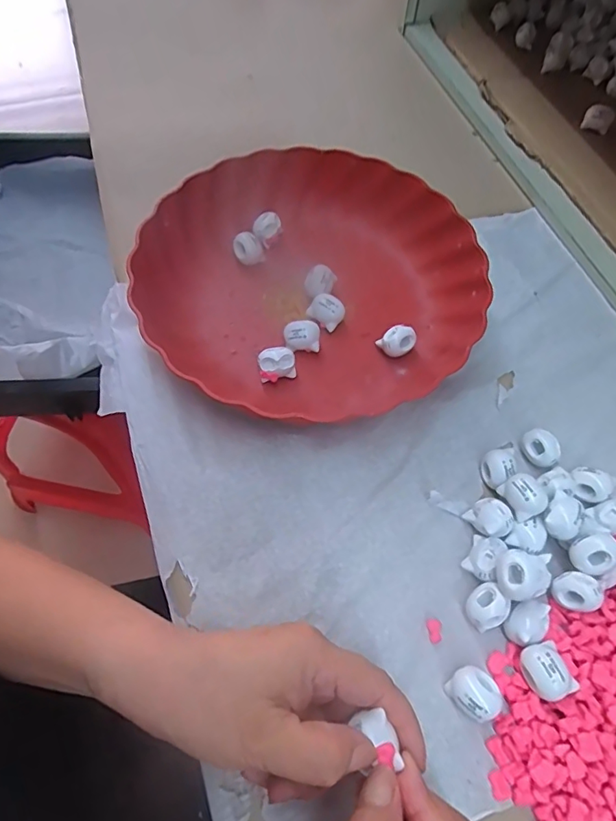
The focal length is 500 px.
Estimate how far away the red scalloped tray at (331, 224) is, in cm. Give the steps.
Opposite edges: (128, 292), (493, 292)
Physical size ≈ 27.1 cm
Size in the image = 493 − 128 = 365 px
Depth = focal length × physical size ÷ size in the image = 500 × 27.1 ÷ 365 = 37.1 cm
